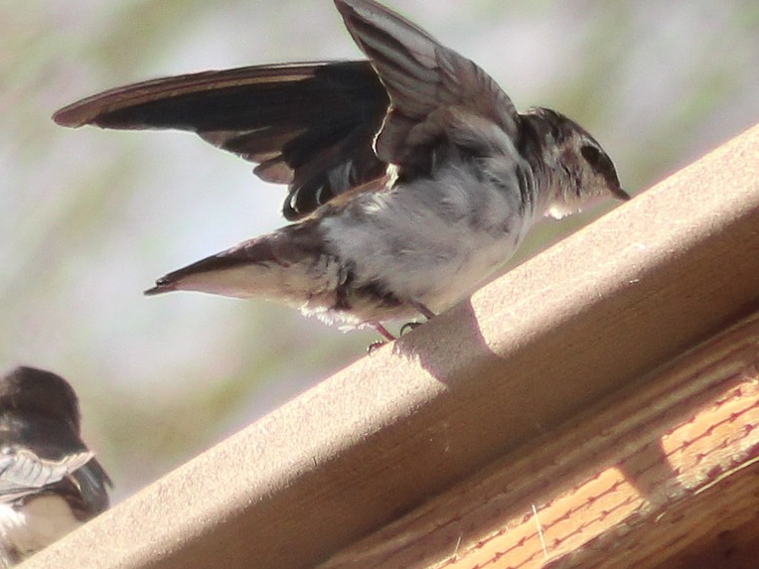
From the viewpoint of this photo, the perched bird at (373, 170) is 56 centimeters away.
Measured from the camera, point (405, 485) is 40 centimeters away.
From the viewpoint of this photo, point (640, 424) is 38 centimeters away.
